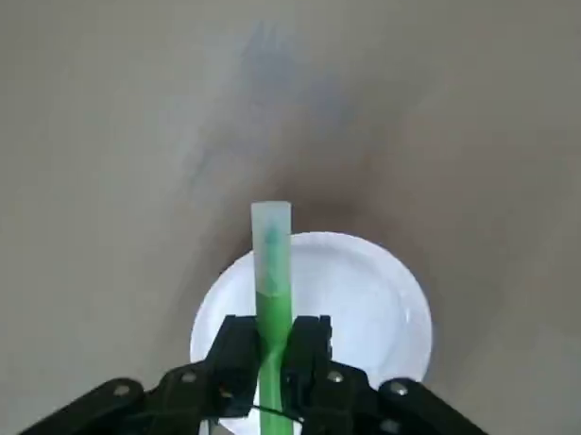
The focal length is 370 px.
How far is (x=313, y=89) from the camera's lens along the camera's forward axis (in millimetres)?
258

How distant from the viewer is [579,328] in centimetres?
30.9

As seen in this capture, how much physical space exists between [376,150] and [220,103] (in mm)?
117

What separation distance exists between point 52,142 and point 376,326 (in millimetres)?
270

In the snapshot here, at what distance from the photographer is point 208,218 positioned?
267 millimetres

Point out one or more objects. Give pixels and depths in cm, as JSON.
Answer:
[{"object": "green marker", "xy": [270, 273], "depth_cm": 13.6}, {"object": "white plate", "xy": [370, 301], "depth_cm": 28.2}]

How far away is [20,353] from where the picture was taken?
0.27 m

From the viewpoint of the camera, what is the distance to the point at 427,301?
0.962 ft

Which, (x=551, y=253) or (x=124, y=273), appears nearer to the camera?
(x=124, y=273)

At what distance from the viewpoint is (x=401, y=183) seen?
275 millimetres

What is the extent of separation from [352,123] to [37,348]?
287mm

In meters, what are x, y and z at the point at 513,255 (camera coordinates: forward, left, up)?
(0.292, -0.182, -0.031)

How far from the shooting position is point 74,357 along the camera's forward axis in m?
0.28

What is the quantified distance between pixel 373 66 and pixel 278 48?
0.07 metres

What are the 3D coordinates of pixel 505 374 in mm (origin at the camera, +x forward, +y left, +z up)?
(311, -188, -137)

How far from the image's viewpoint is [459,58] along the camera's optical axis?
262mm

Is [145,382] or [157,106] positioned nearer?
[157,106]

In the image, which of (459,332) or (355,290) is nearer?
(355,290)
